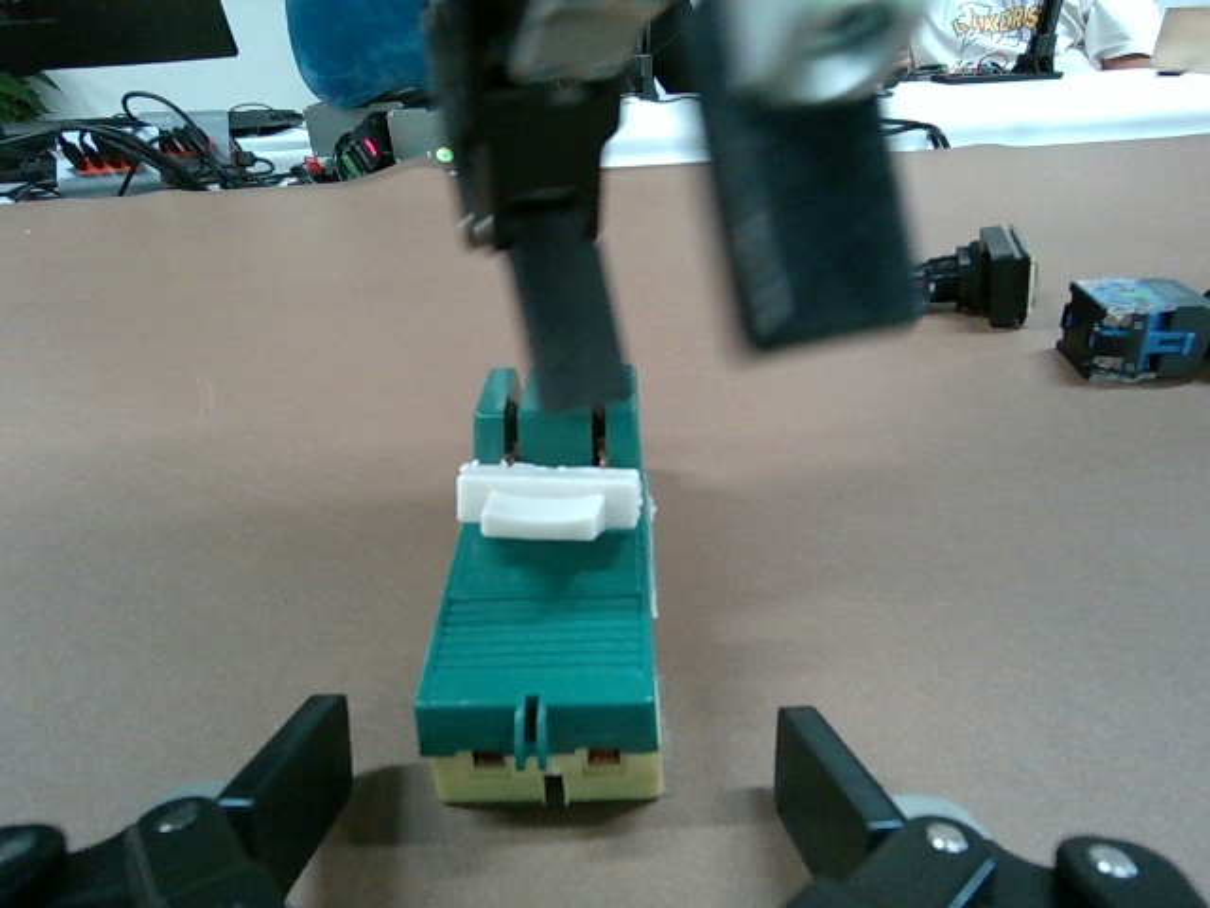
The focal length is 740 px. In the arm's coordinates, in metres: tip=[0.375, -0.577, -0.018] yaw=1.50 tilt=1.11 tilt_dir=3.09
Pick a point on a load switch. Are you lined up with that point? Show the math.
Load switch: pixel (547, 623)
Spot straight below the gripper: (564, 739)
Offset right in the picture ≈ -0.001 m
Offset up in the picture ≈ -0.003 m
Picture right, in the arm's axes = (cos(yaw), sin(yaw)) = (cos(1.50), sin(1.50)) = (0.071, 0.997)
Picture up, in the arm's axes = (-sin(yaw), cos(yaw)) = (-0.997, 0.071)
Move = offset right × picture right + offset up × picture up = -0.001 × (0.071, 0.997) + (-0.003) × (-0.997, 0.071) = (0.003, -0.001) m
New position = tip + move = (0.375, -0.577) + (0.003, -0.001) = (0.378, -0.578) m
Distance to move = √(0.003² + (-0.001)²) = 0.003 m
Lined up (within 0.02 m)? 0.003 < 0.02, so yes
